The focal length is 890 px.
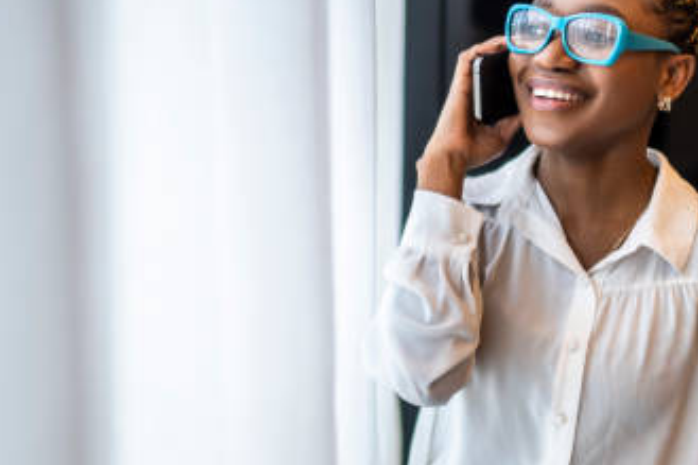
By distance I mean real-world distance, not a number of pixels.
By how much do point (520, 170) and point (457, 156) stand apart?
114mm

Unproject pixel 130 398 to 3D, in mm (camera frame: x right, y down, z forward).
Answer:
(-313, 238, 1292)

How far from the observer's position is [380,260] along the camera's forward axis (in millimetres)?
1441

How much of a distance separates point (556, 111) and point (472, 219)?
6.1 inches

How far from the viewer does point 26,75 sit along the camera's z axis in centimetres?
118

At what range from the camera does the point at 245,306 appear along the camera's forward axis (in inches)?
51.2

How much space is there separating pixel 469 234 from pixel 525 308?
0.13 metres

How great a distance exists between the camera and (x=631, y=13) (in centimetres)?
97

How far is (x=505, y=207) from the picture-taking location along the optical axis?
3.65 feet

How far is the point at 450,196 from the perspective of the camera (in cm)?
103

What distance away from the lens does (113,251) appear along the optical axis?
1.28 m

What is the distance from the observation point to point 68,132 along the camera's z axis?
125 cm

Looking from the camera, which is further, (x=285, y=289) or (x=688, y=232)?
(x=285, y=289)

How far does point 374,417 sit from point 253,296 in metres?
0.32

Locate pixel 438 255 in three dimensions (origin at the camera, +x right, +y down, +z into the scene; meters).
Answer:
(0.10, 0.03, 1.00)

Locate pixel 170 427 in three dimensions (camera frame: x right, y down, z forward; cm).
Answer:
(-26, 28, 130)

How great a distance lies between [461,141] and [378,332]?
0.25 metres

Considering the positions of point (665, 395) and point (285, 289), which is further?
point (285, 289)

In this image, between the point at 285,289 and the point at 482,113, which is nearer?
the point at 482,113

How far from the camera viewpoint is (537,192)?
1.11m

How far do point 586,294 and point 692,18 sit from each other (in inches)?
13.6
